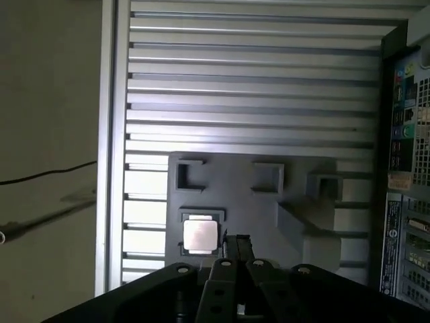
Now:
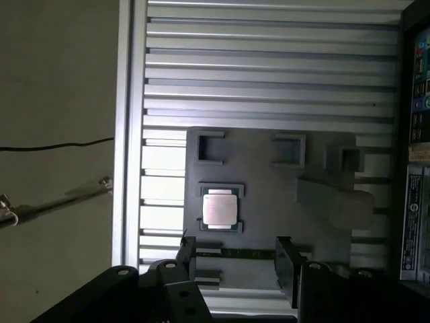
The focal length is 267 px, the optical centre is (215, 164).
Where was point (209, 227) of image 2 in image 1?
[190, 252]
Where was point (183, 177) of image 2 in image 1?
[165, 201]
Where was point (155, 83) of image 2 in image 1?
[138, 107]
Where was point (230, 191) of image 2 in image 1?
[210, 217]
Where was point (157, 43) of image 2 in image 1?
[140, 68]
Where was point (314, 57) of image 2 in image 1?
[296, 83]
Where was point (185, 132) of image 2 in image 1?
[167, 157]
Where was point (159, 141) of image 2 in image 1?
[142, 165]
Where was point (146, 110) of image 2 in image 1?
[129, 134]
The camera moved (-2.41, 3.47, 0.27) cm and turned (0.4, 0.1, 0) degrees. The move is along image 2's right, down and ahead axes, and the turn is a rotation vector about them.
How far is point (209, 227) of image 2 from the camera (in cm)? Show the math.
Match in image 1: (190, 252)
Lens distortion: small
Corrected for the turn = (190, 252) rotated by (-0.4, -0.1, 0) degrees = (189, 254)
Disparity in y = 254 − 227 = 27 px
Pixels from centre = 254 − 164 = 90 px
Depth = (focal length × move down − pixels from centre × move ahead) ÷ disparity = (267 × 3.47 − 90 × 0.27) ÷ 27 = (926.49 − 24.3) ÷ 27 = 902.19 ÷ 27 = 33.4 cm
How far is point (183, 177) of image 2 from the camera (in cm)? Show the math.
Match in image 1: (165, 201)
Lens distortion: small
Corrected for the turn = (165, 201) rotated by (-0.4, -0.1, 0) degrees = (164, 203)
Disparity in y = 203 − 177 = 26 px
Pixels from centre = 203 − 164 = 39 px
Depth = (focal length × move down − pixels from centre × move ahead) ÷ disparity = (267 × 3.47 − 39 × 0.27) ÷ 26 = (926.49 − 10.53) ÷ 26 = 915.96 ÷ 26 = 35.2 cm
